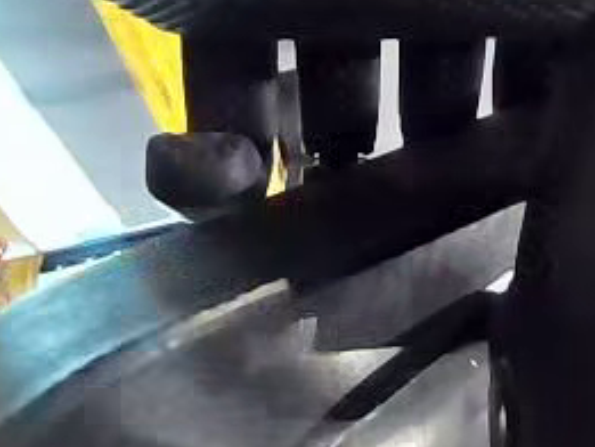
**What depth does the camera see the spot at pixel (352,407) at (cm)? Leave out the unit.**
10.0

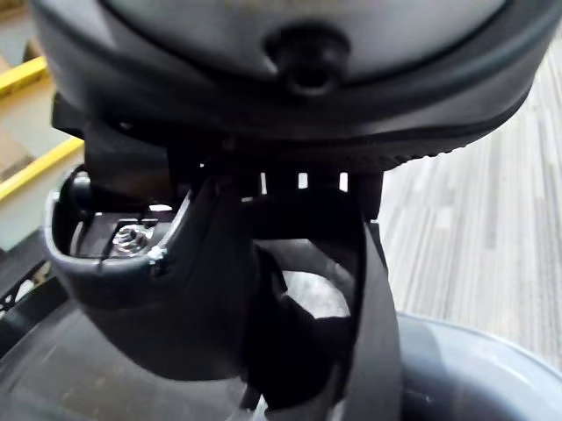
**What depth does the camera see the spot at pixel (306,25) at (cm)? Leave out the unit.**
4.5

